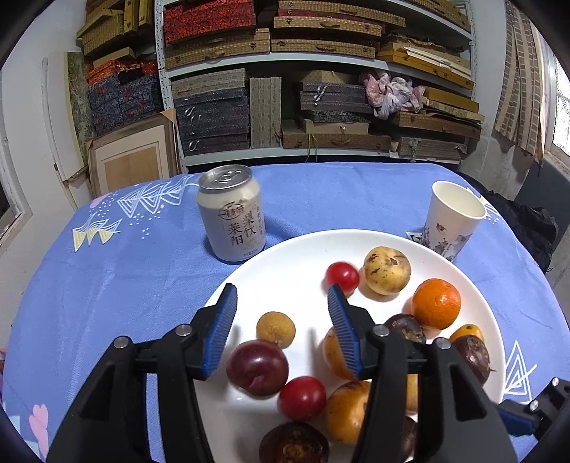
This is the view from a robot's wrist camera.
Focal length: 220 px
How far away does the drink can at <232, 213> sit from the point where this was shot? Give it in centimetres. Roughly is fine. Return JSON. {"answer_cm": 19}
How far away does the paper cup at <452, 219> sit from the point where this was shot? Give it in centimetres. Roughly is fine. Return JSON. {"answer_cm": 17}
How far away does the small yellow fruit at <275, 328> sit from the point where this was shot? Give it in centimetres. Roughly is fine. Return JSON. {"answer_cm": 14}
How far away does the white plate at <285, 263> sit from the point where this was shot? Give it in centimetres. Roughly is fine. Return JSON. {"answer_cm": 19}
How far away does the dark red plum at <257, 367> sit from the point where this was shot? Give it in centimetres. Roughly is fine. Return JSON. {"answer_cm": 11}
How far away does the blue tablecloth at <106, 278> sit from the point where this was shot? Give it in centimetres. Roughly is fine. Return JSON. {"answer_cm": 21}
